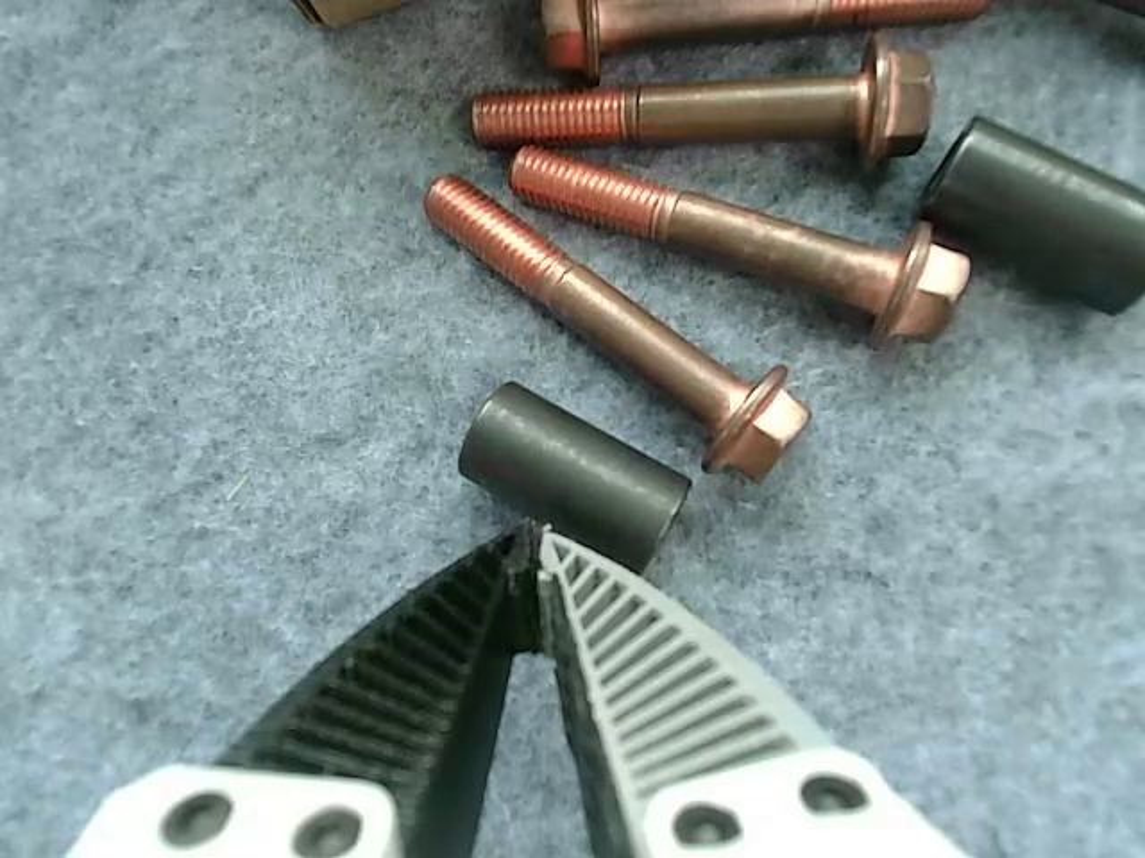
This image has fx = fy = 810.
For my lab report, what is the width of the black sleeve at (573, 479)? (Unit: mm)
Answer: Roughly 17 mm.
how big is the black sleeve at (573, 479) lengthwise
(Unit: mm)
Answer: Roughly 34 mm.
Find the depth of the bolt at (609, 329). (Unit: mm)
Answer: Roughly 132 mm.
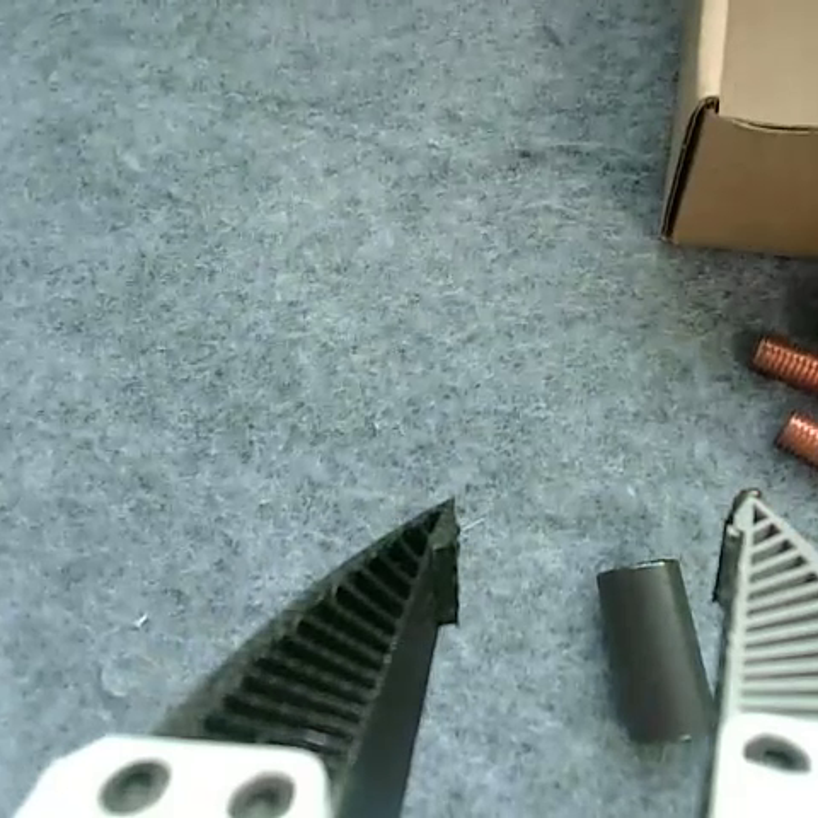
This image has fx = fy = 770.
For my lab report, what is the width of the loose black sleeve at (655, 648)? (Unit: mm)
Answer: Roughly 18 mm.
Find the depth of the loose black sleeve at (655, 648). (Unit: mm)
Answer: Roughly 153 mm.
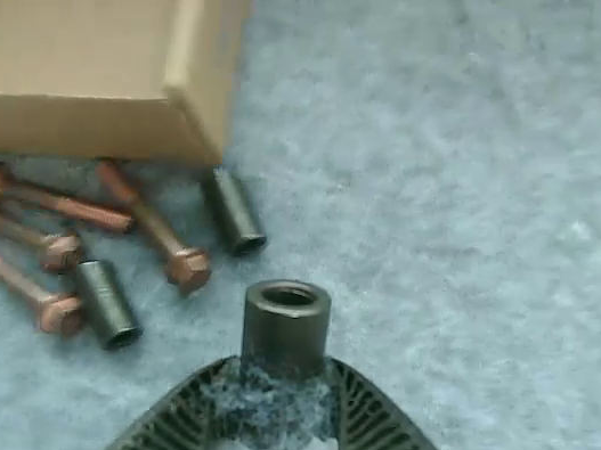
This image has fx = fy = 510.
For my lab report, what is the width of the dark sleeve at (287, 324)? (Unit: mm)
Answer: Roughly 17 mm.
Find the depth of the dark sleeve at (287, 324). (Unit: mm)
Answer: Roughly 102 mm.
